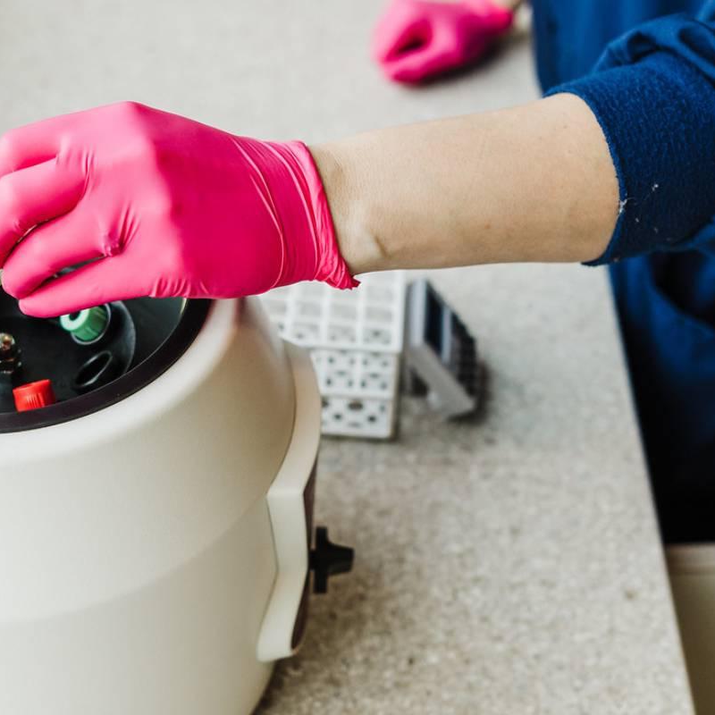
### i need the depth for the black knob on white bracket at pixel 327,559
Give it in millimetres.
Looks like 693 millimetres.

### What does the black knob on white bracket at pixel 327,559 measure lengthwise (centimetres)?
Roughly 3.0 centimetres.

